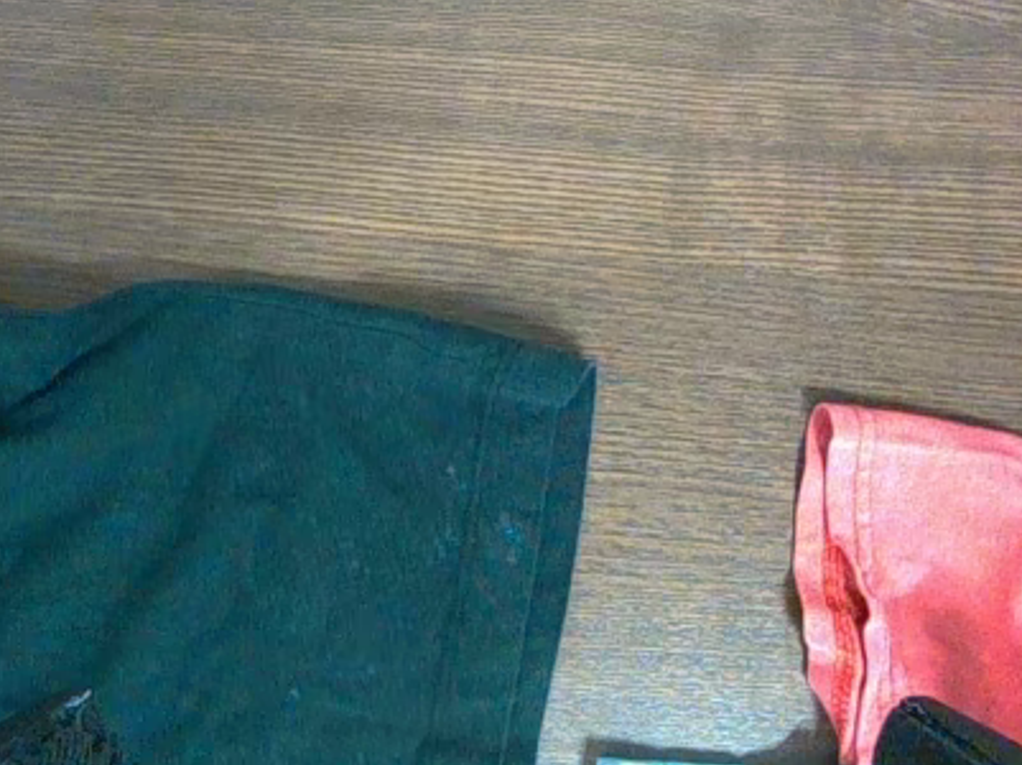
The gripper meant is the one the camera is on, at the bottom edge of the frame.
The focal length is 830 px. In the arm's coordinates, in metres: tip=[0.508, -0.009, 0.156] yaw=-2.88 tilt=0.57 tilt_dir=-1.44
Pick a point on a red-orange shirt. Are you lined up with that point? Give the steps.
Red-orange shirt: at (959, 590)
Spot straight below the gripper: (447, 620)
Offset right in the image: about 0.162 m
Offset up in the image: about 0.010 m
Image right, in the arm's axes = (cos(yaw), sin(yaw)) = (cos(-2.88), sin(-2.88)) = (-0.966, -0.259)
Image up, in the arm's axes = (-sin(yaw), cos(yaw)) = (0.259, -0.966)
Move = offset right * image right + offset up * image up = 0.162 * (-0.966, -0.259) + 0.010 * (0.259, -0.966) = (-0.154, -0.052) m
Goal = tip + move = (0.508, -0.009) + (-0.154, -0.052) = (0.354, -0.061) m
Distance to move = sqrt((-0.154)^2 + (-0.052)^2) = 0.163 m
Lined up (within 0.02 m)? 0.163 >= 0.02, so no
